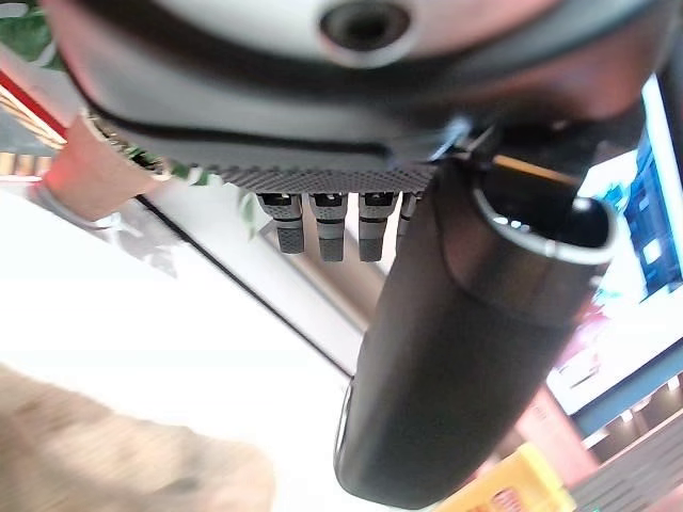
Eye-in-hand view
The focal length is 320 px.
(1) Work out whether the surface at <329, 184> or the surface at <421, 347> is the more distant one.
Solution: the surface at <329, 184>
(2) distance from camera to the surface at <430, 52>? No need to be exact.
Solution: 2 inches
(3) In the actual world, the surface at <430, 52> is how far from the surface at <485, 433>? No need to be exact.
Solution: 3 inches
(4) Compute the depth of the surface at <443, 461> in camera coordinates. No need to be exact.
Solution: 3 inches
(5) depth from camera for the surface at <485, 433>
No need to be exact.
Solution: 3 inches
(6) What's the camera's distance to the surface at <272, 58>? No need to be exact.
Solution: 2 inches
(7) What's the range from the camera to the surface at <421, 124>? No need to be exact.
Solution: 2 inches
